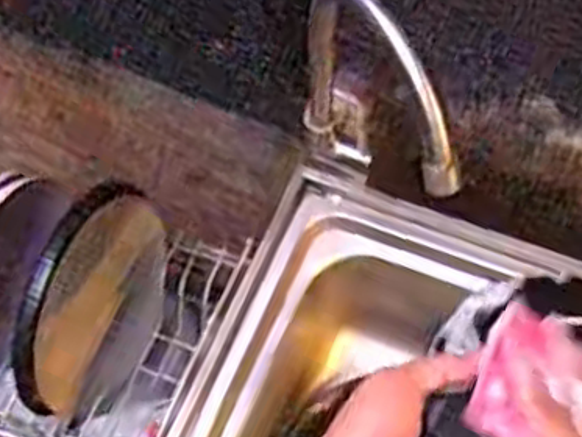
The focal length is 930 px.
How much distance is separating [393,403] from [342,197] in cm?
43.3

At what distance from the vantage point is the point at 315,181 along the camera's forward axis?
0.91 meters

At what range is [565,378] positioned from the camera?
503mm

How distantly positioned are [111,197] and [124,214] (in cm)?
3.7

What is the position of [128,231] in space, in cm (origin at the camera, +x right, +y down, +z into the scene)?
(-15.1, 1.4, 89.7)

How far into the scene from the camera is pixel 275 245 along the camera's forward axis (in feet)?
2.91

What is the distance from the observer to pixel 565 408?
487 millimetres

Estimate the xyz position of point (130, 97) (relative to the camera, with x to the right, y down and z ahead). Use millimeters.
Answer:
(-188, -140, 1145)

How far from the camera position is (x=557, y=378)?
1.647 feet

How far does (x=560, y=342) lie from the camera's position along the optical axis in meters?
0.52

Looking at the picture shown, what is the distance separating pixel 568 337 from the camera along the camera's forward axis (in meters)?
0.53

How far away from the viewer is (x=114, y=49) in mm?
1123

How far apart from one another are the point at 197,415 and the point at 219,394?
2.9 cm

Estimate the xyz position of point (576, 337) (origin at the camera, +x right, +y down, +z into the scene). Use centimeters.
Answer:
(16.6, 6.9, 52.9)

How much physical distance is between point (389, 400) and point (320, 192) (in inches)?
17.08

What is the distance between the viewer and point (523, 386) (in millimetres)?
496
